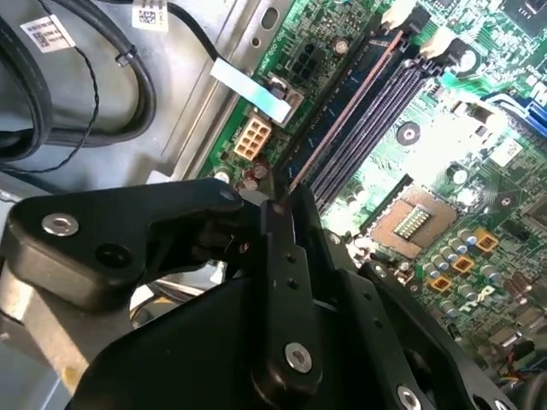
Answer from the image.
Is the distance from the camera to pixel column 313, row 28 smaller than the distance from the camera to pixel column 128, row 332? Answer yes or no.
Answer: no
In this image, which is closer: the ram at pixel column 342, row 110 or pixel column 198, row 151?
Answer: the ram at pixel column 342, row 110
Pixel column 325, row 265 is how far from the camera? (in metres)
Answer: 0.107 meters
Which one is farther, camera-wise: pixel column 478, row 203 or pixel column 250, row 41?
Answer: pixel column 478, row 203
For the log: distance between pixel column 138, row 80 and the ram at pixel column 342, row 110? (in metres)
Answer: 0.099 meters
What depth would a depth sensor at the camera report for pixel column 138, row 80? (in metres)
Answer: 0.161 meters
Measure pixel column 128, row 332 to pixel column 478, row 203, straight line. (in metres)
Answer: 0.193 meters
